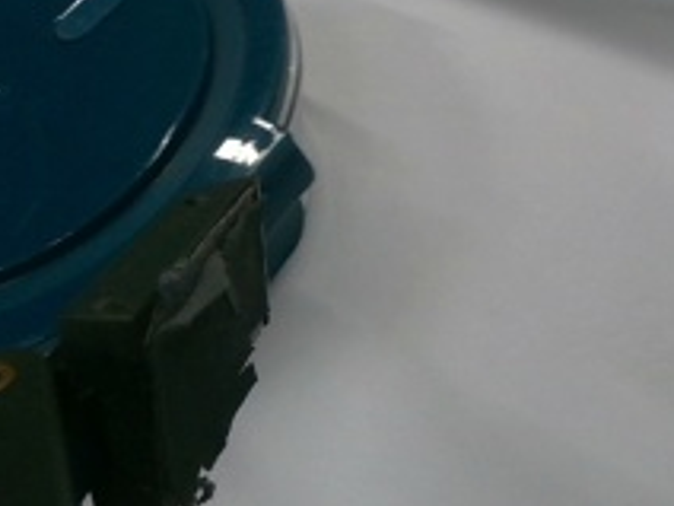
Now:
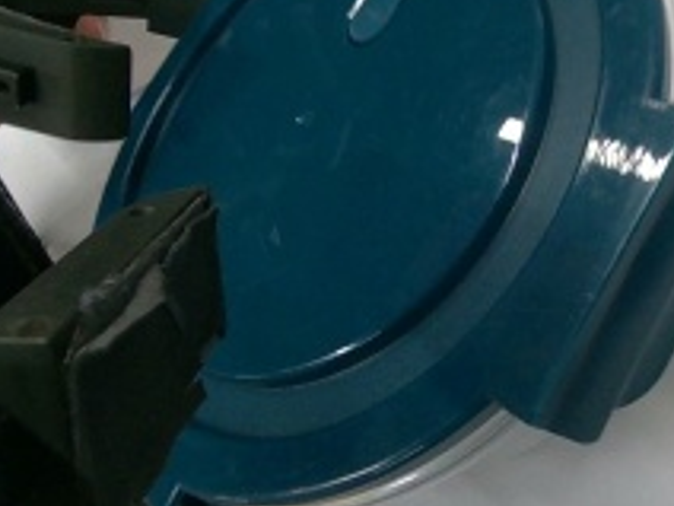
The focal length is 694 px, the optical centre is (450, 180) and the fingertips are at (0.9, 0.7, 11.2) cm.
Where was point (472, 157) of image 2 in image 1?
[134, 138]
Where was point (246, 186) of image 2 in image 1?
out of view
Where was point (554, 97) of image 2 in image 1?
[204, 107]
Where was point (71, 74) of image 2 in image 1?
out of view
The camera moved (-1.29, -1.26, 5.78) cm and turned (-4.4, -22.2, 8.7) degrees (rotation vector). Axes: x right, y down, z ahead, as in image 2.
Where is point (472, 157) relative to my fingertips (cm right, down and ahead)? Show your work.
Same point in image 1: (134, 138)
Lens distortion: small
Without the rotation = (134, 138) rotated by (4.4, 22.2, -8.7) degrees = (414, 115)
Shift in x = 414 - 472 = -58 px
Pixels from centre = 414 - 450 = -36 px
Depth = (focal length * move right - pixels from centre * move ahead) / shift = (694 * (-1.29) - (-36) * 5.78) / (-58) = (-895.26 - (-208.08)) / (-58) = -687.18 / (-58) = 11.8 cm
Right of the camera = (x - centre x) * depth / focal length = (472 - 450) * 11.8 / 694 = 0.4 cm
Down from the camera = (y - centre y) * depth / focal length = (157 - 180) * 11.8 / 694 = -0.4 cm
From the fingertips = (right, down, depth) - fingertips = (0.4, -0.4, 11.8) - (0.9, 0.7, 11.2) = (-0.5, -1.1, 0.6) cm
Between the fingers? maybe
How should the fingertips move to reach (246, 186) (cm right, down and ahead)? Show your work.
Same point in image 1: out of view, so can't triangulate
Depth by eye ~ 14.7 cm
Right of the camera = (x - centre x) * depth / focal length = (246 - 450) * 14.7 / 694 = -4.3 cm
Down from the camera = (y - centre y) * depth / focal length = (186 - 180) * 14.7 / 694 = 0.1 cm
From the fingertips = (right, down, depth) - fingertips = (-4.3, 0.1, 14.7) - (0.9, 0.7, 11.2) = (-5.2, -0.6, 3.5) cm
Between the fingers? no
